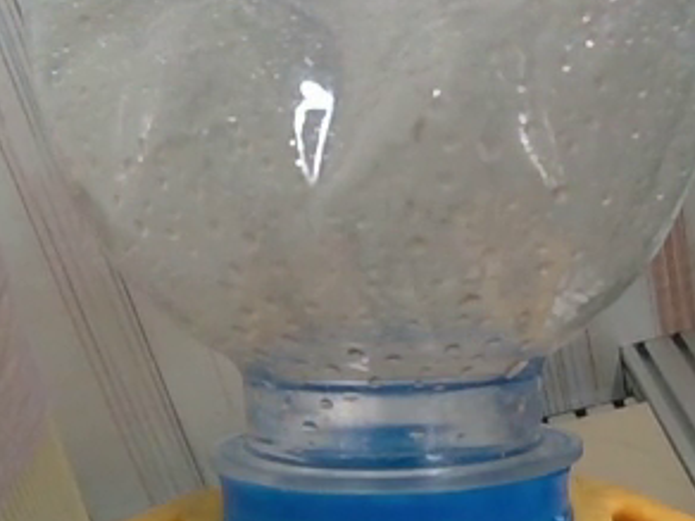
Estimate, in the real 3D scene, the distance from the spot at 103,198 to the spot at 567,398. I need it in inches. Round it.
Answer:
28
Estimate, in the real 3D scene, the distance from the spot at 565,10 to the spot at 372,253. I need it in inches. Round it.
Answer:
1
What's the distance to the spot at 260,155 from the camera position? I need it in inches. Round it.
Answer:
3
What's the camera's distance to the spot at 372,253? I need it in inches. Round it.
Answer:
3
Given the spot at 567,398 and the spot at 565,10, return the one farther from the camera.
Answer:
spot at 567,398
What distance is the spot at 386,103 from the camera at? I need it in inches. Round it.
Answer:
3
